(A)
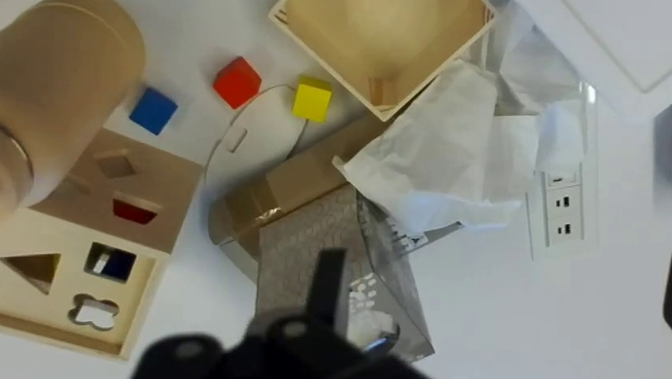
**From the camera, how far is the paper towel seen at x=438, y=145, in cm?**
50.8 centimetres from the camera.

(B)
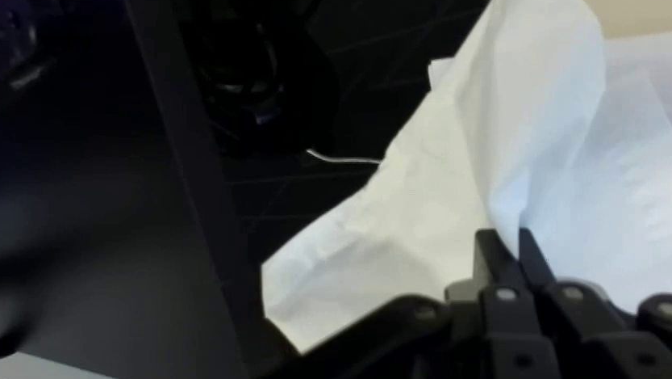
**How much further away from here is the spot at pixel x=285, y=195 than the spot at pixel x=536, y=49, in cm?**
Approximately 146.8 centimetres.

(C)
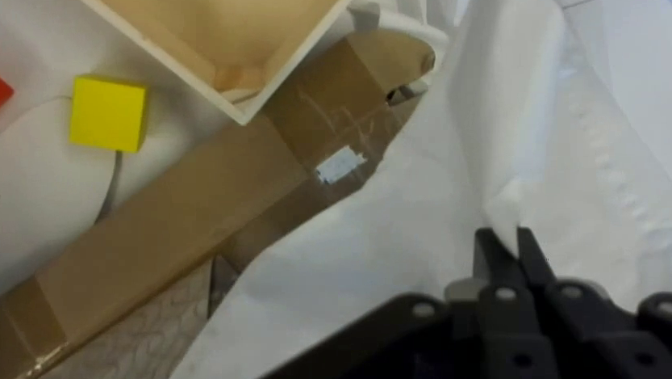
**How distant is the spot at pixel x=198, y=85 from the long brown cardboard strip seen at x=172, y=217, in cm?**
I'd say 7.2 centimetres.

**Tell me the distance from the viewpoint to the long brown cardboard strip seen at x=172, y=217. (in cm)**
The depth is 29.5 centimetres.

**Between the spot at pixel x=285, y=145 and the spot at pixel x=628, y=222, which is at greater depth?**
The spot at pixel x=285, y=145 lies farther out.

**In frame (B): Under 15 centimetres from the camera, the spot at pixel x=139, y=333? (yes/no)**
No.

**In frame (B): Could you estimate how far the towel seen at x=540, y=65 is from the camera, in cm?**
Somewhere near 15.5 centimetres.

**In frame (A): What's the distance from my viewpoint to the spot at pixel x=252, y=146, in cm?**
It's roughly 58.9 centimetres from the lens.

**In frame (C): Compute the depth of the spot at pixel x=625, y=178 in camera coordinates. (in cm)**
Looks like 16.9 centimetres.

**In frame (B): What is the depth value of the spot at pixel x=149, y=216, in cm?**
The spot at pixel x=149, y=216 sits about 21.8 centimetres away.

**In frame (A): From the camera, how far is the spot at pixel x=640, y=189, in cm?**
It's 63.0 centimetres away.

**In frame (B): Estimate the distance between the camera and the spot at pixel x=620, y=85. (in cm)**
I'd estimate 18.9 centimetres.

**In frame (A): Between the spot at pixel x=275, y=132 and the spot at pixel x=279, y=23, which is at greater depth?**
The spot at pixel x=275, y=132 is the more distant one.

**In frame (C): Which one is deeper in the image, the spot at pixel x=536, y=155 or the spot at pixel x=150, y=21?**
I'd go with the spot at pixel x=150, y=21.

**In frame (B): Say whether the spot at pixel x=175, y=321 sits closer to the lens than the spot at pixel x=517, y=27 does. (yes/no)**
No.

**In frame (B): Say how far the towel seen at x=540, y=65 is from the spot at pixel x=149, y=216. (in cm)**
Estimated: 14.3 centimetres.

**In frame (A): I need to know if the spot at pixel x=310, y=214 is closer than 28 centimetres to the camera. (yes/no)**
No.

